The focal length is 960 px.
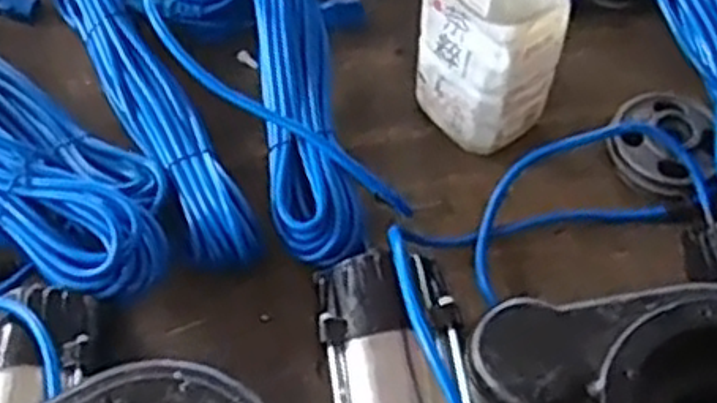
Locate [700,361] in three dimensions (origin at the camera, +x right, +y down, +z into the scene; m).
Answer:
(0.151, 0.070, 0.439)

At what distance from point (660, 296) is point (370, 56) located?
45.5 cm

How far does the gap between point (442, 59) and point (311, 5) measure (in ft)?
0.42

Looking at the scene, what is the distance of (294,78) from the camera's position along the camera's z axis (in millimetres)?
756

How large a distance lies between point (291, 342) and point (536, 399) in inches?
11.90

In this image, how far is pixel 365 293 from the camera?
2.018 ft

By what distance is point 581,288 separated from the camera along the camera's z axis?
0.72 meters

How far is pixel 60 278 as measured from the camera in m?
0.64

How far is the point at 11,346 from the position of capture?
59.1cm

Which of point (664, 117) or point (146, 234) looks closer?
point (146, 234)

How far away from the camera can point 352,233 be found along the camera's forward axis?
70.9 centimetres

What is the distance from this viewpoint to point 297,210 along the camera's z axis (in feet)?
2.34

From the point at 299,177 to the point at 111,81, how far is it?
19.6cm

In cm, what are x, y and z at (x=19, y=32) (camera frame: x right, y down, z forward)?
(-31.4, -15.6, 86.8)

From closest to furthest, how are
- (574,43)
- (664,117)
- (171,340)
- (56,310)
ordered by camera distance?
(56,310) < (171,340) < (664,117) < (574,43)

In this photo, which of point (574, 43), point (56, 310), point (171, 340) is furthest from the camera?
point (574, 43)

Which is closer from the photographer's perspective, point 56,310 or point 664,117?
point 56,310

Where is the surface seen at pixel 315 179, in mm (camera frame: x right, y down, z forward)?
(-33, -17, 718)

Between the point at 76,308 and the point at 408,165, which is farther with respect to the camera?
the point at 408,165

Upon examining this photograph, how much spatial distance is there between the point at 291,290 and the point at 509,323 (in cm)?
29.0

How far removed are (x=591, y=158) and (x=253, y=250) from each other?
28.6 cm

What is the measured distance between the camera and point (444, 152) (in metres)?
0.79

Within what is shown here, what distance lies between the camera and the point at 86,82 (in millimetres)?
825
